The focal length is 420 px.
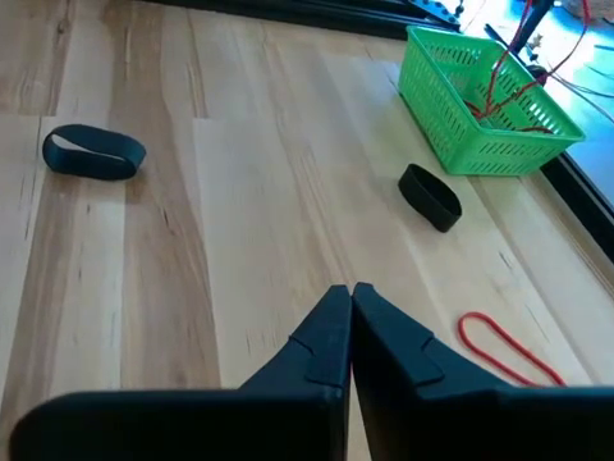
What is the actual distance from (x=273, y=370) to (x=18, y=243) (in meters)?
0.208

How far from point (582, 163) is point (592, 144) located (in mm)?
289

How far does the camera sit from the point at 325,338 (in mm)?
73

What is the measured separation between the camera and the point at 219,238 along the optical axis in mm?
248

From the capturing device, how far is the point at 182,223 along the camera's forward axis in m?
0.248

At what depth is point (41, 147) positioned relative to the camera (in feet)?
0.842

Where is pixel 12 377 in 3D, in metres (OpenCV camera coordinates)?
(-0.125, 0.062, 0.176)

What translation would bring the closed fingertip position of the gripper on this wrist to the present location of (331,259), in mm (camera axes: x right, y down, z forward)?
(3, -1, 151)

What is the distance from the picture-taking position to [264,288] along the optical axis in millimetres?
234

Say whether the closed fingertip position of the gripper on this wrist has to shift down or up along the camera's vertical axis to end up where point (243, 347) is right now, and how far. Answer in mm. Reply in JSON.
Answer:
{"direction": "down", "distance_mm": 40}

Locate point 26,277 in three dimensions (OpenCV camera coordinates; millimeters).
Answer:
(-137, 23, 204)

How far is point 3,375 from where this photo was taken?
0.175 metres

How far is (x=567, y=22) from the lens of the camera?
3.723m

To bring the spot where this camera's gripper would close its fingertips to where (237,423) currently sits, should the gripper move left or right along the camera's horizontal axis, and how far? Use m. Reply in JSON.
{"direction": "left", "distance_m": 0.018}

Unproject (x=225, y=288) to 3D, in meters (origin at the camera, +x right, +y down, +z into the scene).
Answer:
(-0.044, 0.032, 0.228)

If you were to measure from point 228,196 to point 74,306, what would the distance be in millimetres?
110

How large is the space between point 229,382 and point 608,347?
25.0 centimetres

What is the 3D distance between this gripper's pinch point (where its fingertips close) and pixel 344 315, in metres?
0.026

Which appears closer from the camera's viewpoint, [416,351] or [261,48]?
[416,351]

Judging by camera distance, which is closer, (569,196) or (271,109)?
(271,109)

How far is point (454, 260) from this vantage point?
0.286m

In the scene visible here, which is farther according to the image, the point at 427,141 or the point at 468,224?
the point at 427,141

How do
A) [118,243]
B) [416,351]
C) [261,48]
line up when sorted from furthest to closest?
[261,48] > [118,243] > [416,351]

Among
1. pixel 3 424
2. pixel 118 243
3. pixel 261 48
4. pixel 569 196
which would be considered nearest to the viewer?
pixel 3 424

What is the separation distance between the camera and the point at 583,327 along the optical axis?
0.911 feet

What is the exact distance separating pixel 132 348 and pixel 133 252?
55 mm

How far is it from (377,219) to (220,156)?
0.119 meters
